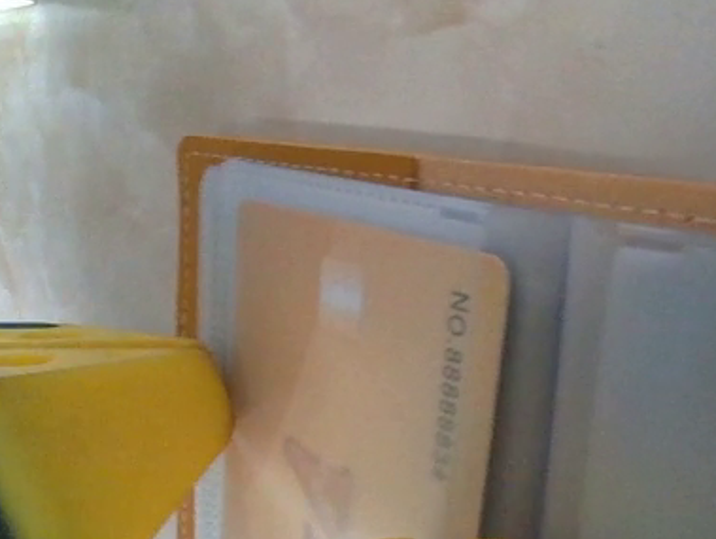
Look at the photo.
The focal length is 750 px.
(1) At what distance from the camera does the spot at pixel (x=51, y=127) appear?
Solution: 19.4 cm
(2) Is the spot at pixel (x=259, y=256) less than 20 cm out from the lens? Yes or no?
Solution: yes
(3) Which one's nearer, the spot at pixel (x=356, y=144) or the spot at pixel (x=628, y=513)?
Solution: the spot at pixel (x=628, y=513)
(4) Can you estimate how far the spot at pixel (x=628, y=513) is from the spot at pixel (x=356, y=144)?
Solution: 6.5 cm
(5) Give me the depth of the spot at pixel (x=537, y=526).
Solution: 9.8 cm
(6) the spot at pixel (x=388, y=252) further than 20 cm from cam
Yes or no?
Solution: no
